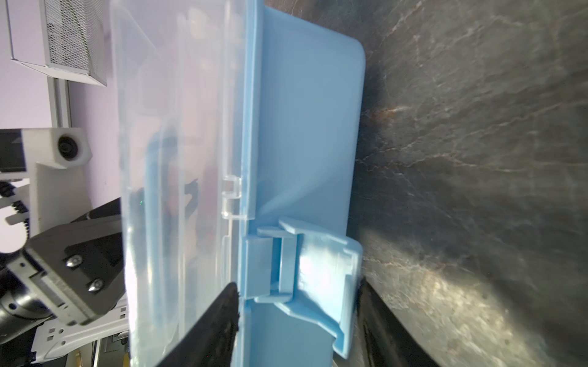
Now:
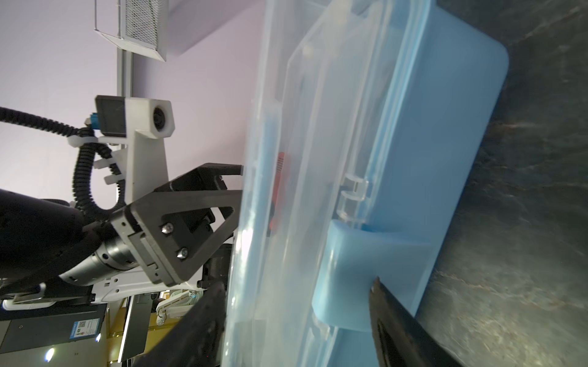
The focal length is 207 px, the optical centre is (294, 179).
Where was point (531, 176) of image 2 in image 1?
[410, 154]
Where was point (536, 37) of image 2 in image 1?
[399, 30]
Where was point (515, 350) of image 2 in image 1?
[420, 317]
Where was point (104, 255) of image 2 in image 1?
[11, 305]
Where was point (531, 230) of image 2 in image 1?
[416, 203]
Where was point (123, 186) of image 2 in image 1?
[29, 223]
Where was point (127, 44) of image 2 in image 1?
[55, 72]
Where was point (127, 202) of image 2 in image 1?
[26, 238]
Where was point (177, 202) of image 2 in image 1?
[81, 230]
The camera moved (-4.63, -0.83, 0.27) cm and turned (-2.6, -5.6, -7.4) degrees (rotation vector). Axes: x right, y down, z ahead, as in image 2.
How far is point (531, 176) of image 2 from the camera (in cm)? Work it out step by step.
Match in image 1: (410, 154)
Lens distortion: small
Without the rotation = (410, 154) rotated by (2.6, 5.6, 7.4) degrees = (442, 160)
Shift in x = 442 - 531 = -89 px
Pixels from centre = 442 - 294 = 148 px
Depth = (focal length * move right - pixels from centre * move ahead) / shift = (207 * (-4.63) - 148 * 0.27) / (-89) = (-958.41 - 39.96) / (-89) = -998.37 / (-89) = 11.2 cm
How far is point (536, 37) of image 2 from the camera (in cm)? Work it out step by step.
Match in image 1: (399, 30)
Lens distortion: small, but non-square pixels can throw off triangulation
Estimated depth ~ 11.3 cm
